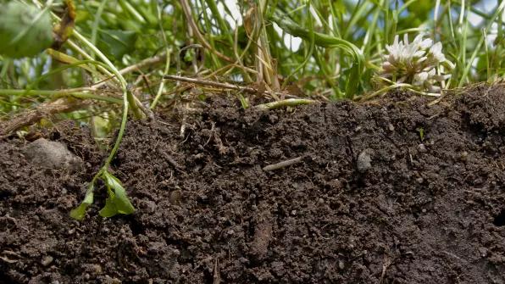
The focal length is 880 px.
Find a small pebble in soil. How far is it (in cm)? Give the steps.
Location: (52, 155)
Edge pixels: (24, 147), (81, 164)
Span in the image = sqrt((81 - 24)^2 + (164 - 147)^2) = 59 px
Actual span: about 1.6 cm
Distance = focal length * actual span / span in the image = 880 * 1.6 / 59 = 23.9 cm
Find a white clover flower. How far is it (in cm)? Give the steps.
Location: (416, 63)
Edge pixels: (384, 56), (452, 67)
Span in the image = sqrt((452 - 384)^2 + (67 - 56)^2) = 69 px
Actual span: about 2.0 cm
Distance = focal length * actual span / span in the image = 880 * 2.0 / 69 = 25.5 cm
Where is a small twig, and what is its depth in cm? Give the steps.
Location: (212, 83)
Edge pixels: (163, 75), (258, 91)
Span in the image = sqrt((258 - 163)^2 + (91 - 75)^2) = 96 px
Actual span: about 2.8 cm
Distance = focal length * actual span / span in the image = 880 * 2.8 / 96 = 25.7 cm
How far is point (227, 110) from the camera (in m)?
0.244
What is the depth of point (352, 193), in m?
0.238
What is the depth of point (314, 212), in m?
0.236
